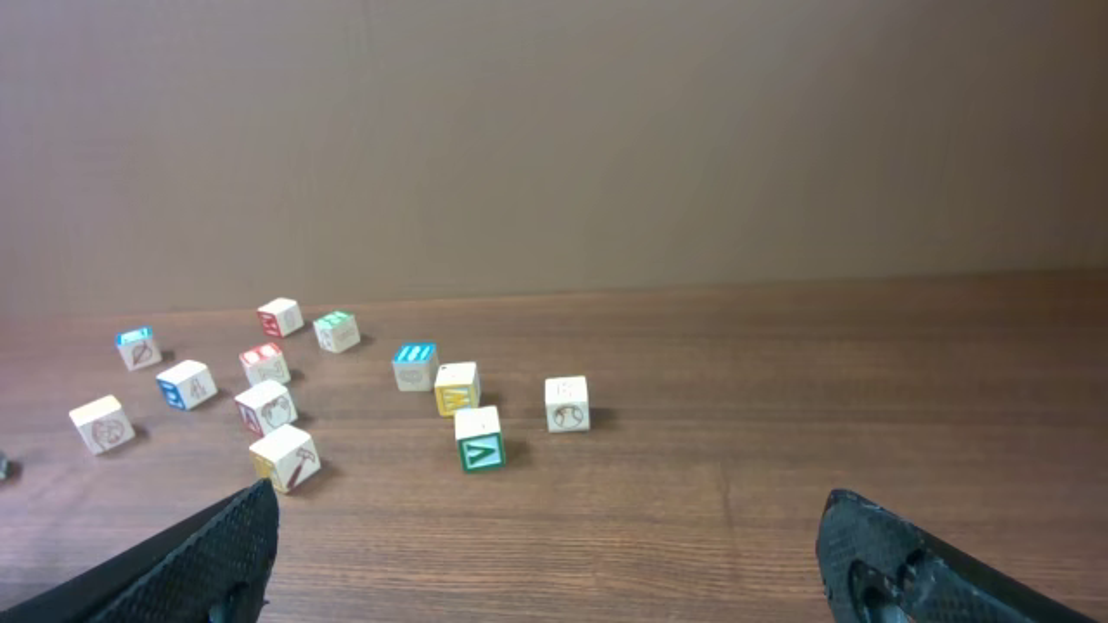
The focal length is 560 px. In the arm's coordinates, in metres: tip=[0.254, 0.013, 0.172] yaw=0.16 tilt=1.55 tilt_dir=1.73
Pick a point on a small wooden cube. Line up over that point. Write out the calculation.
Small wooden cube: at (286, 457)
Where the gripper would land: below the image
Offset right in the image: about -0.188 m
Offset up in the image: about 0.219 m
Image right, in the arm's axes = (cos(yaw), sin(yaw)) = (cos(0.16), sin(0.16)) = (0.987, 0.159)
Image up, in the arm's axes = (-sin(yaw), cos(yaw)) = (-0.159, 0.987)
Move = offset right * image right + offset up * image up = -0.188 * (0.987, 0.159) + 0.219 * (-0.159, 0.987) = (-0.220, 0.186) m
Target = tip + move = (0.254, 0.013) + (-0.220, 0.186) = (0.034, 0.199) m
Distance to move = sqrt((-0.220)^2 + 0.186^2) = 0.288 m
Lined up already (within 0.02 m)? 0.288 >= 0.02, so no
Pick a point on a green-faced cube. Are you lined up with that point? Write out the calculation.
Green-faced cube: at (478, 438)
Where the gripper would land: below the image
Offset right in the image: about -0.061 m
Offset up in the image: about 0.227 m
Image right, in the arm's axes = (cos(yaw), sin(yaw)) = (cos(0.16), sin(0.16)) = (0.987, 0.159)
Image up, in the arm's axes = (-sin(yaw), cos(yaw)) = (-0.159, 0.987)
Move = offset right * image right + offset up * image up = -0.061 * (0.987, 0.159) + 0.227 * (-0.159, 0.987) = (-0.096, 0.214) m
Target = tip + move = (0.254, 0.013) + (-0.096, 0.214) = (0.158, 0.227) m
Distance to move = sqrt((-0.096)^2 + 0.214^2) = 0.235 m
Lined up (within 0.02 m)? 0.235 >= 0.02, so no
